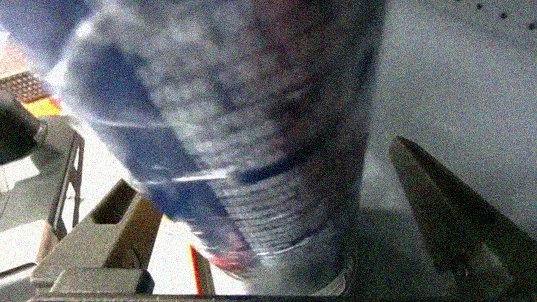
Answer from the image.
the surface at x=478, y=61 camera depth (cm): 25
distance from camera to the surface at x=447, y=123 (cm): 21
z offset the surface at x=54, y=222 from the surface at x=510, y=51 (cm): 8
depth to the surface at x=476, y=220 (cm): 8
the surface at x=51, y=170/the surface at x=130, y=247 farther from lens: surface at x=51, y=170
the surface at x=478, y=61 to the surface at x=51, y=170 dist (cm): 50
